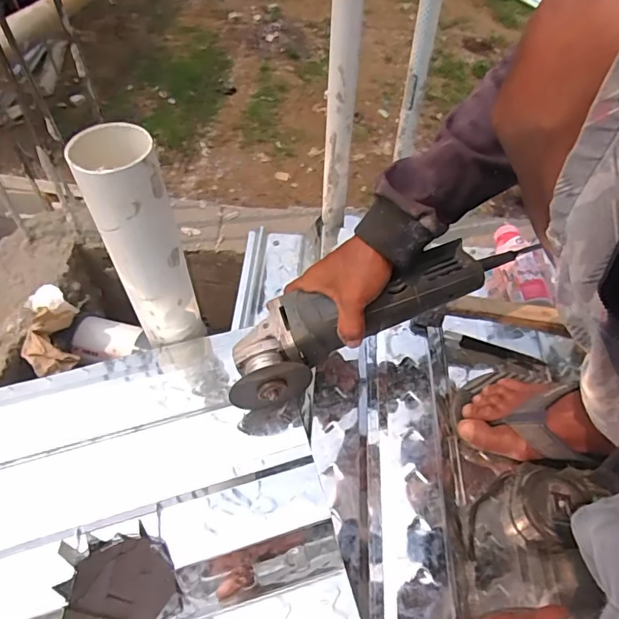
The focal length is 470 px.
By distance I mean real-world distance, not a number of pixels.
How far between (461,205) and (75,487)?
0.451m

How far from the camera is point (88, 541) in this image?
1.357ft

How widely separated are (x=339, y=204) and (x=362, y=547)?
0.434 metres

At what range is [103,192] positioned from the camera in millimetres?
417

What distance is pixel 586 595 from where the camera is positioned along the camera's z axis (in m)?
0.450

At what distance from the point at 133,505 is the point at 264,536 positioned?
4.97 inches

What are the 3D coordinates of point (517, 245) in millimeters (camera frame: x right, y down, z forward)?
(298, -92, 675)

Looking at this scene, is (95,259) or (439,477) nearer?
(439,477)

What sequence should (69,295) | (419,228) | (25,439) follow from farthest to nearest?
(69,295) → (25,439) → (419,228)

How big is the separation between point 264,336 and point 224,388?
130mm

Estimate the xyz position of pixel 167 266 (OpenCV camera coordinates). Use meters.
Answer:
(-0.154, -0.047, 0.513)

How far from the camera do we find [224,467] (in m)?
0.453

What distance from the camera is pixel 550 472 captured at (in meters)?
0.495

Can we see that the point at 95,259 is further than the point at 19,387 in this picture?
Yes

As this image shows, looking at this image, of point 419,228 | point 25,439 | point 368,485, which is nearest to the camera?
point 419,228

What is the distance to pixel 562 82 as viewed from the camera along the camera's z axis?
0.779 feet

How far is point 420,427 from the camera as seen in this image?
0.513 m

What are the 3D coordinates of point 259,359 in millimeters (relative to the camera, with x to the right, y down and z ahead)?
(-48, 48, 456)

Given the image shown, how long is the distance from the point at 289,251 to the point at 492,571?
18.92 inches

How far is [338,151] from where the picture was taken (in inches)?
23.49

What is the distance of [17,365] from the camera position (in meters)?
0.606

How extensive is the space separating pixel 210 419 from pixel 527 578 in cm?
35.7
